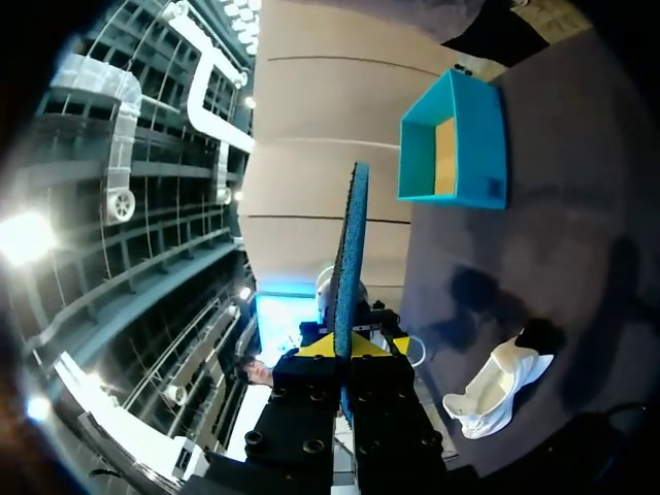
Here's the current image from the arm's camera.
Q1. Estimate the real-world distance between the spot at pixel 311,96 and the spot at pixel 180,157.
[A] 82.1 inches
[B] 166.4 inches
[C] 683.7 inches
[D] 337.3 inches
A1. B

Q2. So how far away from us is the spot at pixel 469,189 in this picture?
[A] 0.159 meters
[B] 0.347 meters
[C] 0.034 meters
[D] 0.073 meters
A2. B

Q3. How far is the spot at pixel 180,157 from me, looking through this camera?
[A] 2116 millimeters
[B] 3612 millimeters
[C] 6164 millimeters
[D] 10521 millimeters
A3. B

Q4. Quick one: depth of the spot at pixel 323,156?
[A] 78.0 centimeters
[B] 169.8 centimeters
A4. B

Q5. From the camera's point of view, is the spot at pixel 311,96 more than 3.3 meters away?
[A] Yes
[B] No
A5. B

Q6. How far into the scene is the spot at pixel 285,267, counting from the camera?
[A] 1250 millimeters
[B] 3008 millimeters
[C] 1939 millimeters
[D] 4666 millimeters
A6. C

